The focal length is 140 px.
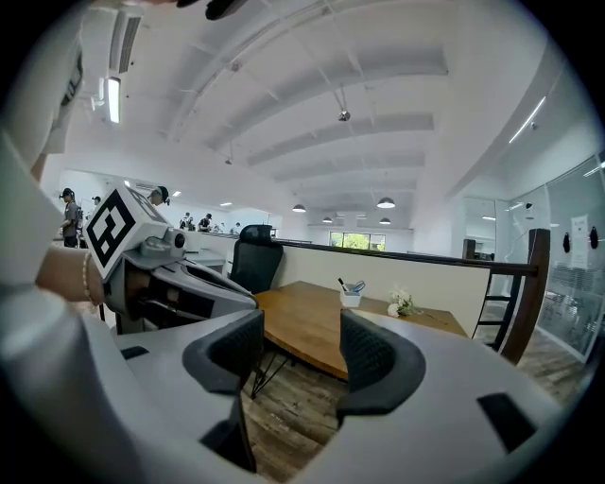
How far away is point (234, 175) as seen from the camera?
448.6 cm

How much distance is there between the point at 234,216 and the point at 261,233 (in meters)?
4.57

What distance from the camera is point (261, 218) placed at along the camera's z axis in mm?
5705

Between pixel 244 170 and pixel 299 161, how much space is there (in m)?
2.04

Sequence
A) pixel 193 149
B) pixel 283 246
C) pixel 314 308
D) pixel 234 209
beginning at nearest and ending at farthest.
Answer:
1. pixel 314 308
2. pixel 283 246
3. pixel 193 149
4. pixel 234 209

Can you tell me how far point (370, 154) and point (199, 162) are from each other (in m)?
5.00

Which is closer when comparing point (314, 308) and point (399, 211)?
point (314, 308)

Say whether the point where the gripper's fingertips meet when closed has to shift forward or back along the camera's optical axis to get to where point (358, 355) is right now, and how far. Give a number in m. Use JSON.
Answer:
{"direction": "back", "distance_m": 0.040}

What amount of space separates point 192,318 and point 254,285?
42.13 inches

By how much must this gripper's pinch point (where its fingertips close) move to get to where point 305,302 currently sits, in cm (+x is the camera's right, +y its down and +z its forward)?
(2.7, 27.3, 59.2)

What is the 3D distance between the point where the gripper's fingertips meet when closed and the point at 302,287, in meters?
0.87

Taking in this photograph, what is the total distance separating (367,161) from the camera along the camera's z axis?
3.71 metres

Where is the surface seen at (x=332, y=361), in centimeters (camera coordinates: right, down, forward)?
(8.2, 33.1, 31.4)

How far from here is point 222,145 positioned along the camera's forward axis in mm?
3348

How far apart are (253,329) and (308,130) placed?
3.96m

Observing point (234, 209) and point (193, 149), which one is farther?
point (234, 209)

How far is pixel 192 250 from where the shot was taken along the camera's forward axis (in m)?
1.53

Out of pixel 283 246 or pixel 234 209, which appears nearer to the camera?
pixel 283 246

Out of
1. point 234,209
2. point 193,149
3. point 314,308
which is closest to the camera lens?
point 314,308

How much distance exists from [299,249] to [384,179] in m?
4.77

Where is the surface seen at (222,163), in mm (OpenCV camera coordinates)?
(-2596, -2513, 4007)

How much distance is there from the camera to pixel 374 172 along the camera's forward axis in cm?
407.3

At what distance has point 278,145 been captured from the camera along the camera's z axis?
3.56 meters

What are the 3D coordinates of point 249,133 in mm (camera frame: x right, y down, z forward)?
(-1344, -2700, 3030)

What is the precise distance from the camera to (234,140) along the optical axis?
126.39 inches

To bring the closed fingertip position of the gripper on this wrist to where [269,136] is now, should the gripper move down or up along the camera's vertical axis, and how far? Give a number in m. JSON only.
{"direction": "up", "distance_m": 2.740}

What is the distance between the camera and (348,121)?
2538mm
